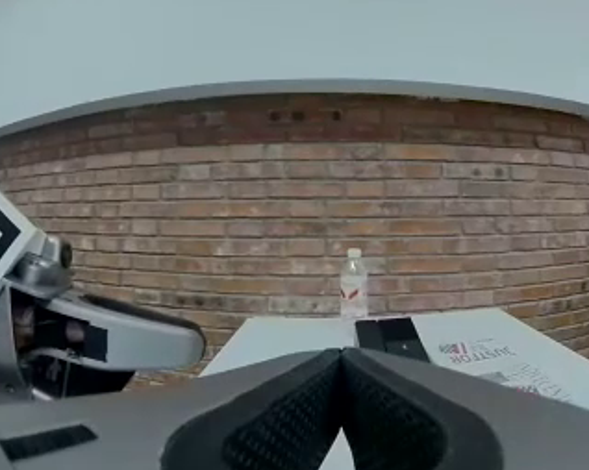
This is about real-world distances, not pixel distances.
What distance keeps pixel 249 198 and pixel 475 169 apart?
72.4cm

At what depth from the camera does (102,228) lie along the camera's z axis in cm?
96.5

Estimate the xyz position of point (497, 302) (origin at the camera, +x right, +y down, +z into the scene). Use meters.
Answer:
(0.655, 0.237, 0.768)

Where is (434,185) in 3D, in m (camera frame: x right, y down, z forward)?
(0.426, -0.148, 0.781)

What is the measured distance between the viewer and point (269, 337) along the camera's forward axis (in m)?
0.73

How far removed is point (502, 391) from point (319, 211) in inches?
30.84

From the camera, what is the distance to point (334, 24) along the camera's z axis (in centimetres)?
65.8

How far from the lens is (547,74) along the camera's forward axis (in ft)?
1.86

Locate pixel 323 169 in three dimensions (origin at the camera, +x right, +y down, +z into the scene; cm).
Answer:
(8.4, -19.9, 82.9)

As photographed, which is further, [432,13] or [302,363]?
[432,13]

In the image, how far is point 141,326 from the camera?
16.0 cm

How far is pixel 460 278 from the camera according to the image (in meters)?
0.78

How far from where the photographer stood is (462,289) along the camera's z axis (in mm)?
785

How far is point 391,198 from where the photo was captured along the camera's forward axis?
80.4 centimetres

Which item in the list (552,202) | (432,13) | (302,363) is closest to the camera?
(302,363)

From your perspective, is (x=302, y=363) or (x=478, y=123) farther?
(x=478, y=123)

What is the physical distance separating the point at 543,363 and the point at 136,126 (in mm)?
1324

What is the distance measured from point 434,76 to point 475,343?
0.68 metres

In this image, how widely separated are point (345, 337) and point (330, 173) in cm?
47.4

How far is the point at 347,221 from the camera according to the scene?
82.8cm

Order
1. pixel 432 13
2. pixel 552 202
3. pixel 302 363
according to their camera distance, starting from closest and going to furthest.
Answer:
pixel 302 363
pixel 432 13
pixel 552 202

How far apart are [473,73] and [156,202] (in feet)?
3.50
